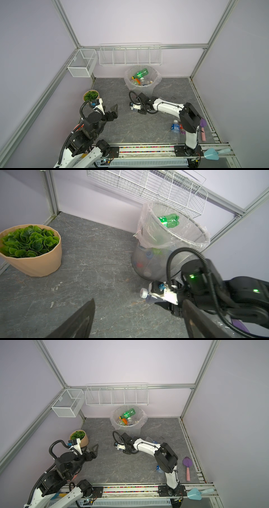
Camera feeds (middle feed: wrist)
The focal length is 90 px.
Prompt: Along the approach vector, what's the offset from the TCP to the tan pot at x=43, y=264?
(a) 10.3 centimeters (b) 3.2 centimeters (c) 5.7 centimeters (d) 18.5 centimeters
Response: (d)

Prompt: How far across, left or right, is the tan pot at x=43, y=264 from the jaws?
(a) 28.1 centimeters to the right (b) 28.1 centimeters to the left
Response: (b)

